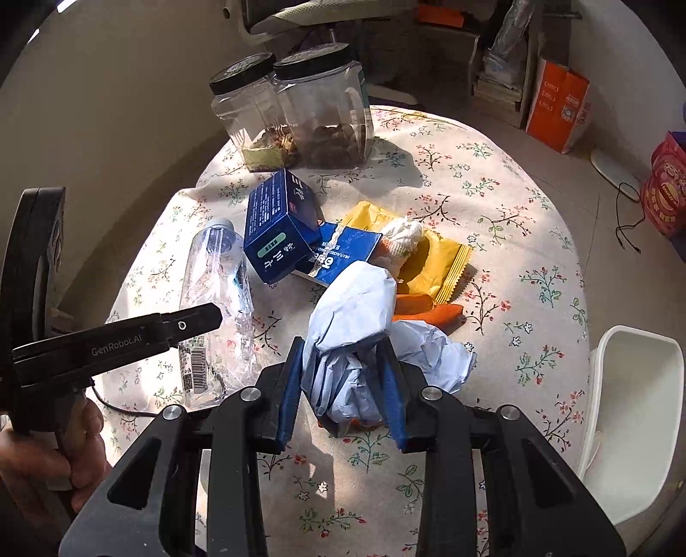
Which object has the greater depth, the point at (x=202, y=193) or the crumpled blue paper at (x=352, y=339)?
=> The point at (x=202, y=193).
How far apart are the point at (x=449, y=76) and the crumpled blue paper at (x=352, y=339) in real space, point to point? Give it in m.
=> 1.554 m.
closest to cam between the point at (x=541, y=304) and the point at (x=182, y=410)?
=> The point at (x=182, y=410).
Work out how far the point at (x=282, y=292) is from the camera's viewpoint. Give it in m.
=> 0.258 m.
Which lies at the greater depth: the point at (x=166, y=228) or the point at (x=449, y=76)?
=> The point at (x=449, y=76).
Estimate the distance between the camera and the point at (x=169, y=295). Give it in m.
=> 0.287 m.
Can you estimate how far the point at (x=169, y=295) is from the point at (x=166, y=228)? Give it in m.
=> 0.145 m.
